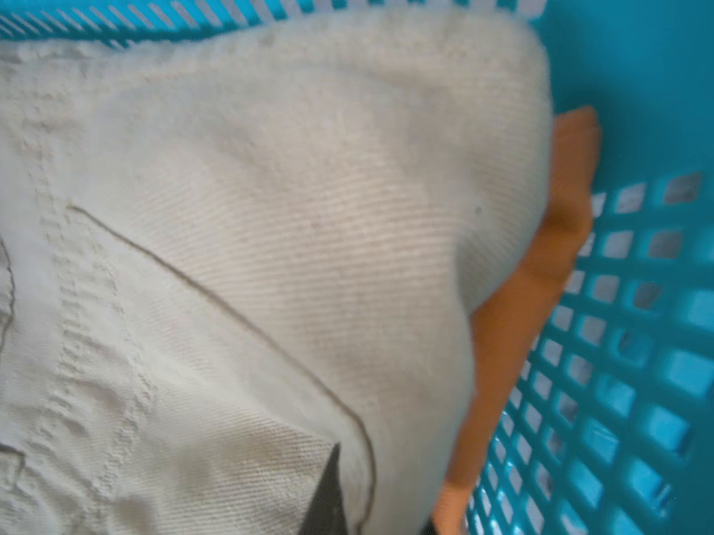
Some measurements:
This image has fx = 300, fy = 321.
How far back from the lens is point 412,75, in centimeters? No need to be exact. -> 7 centimeters
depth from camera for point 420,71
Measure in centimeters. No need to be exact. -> 7 centimeters
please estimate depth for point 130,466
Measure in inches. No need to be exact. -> 5 inches
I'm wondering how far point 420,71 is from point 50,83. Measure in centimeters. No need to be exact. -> 13 centimeters
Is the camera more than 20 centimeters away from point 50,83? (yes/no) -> no
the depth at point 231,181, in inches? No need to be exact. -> 3 inches
